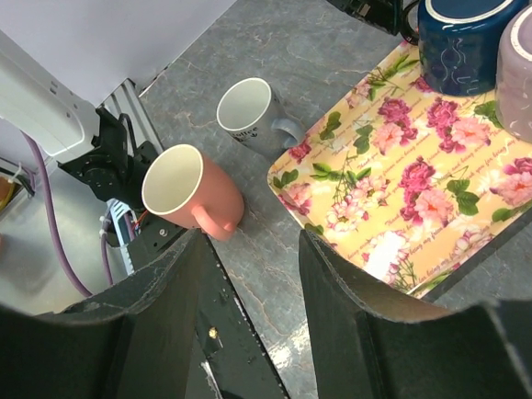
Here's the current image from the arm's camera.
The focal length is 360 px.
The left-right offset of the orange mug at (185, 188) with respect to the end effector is 7.9 cm left.
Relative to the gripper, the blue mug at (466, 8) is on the right.
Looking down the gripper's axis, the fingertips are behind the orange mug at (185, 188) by 19.2 cm.
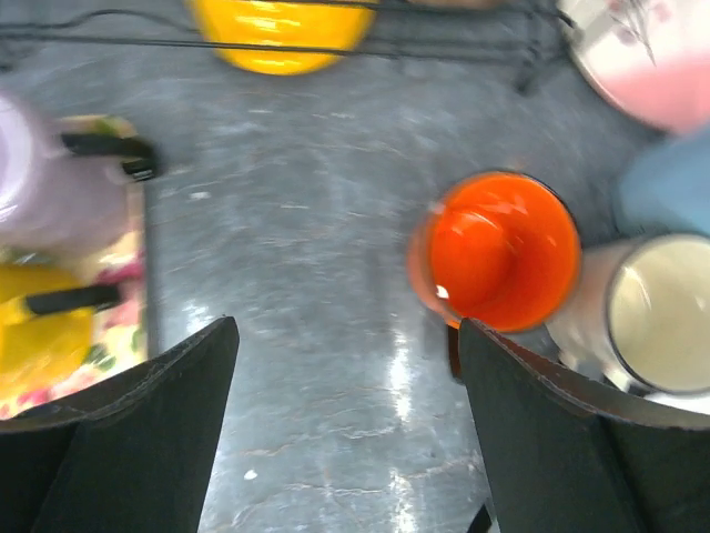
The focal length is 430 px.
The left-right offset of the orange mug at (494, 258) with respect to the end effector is 10.4 cm right.
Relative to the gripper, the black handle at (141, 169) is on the left.
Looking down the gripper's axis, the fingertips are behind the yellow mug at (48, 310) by 5.5 cm.
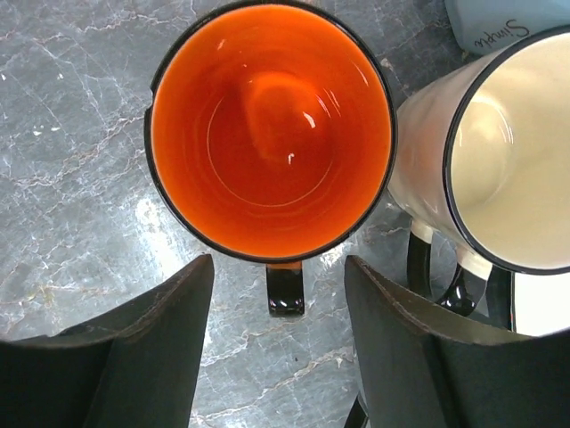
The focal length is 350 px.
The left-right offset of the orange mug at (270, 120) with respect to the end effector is 0.5 cm left.
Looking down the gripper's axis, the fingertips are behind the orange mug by 8.3 cm.
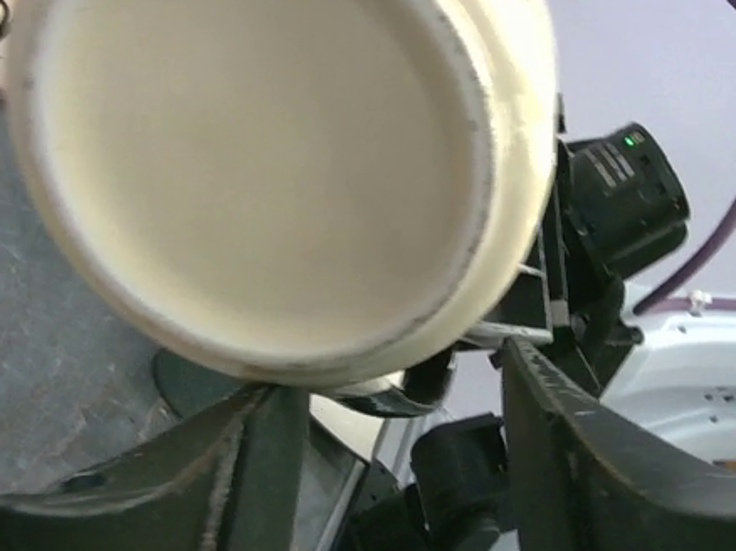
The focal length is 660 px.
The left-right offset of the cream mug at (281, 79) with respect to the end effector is 1.7 cm left.
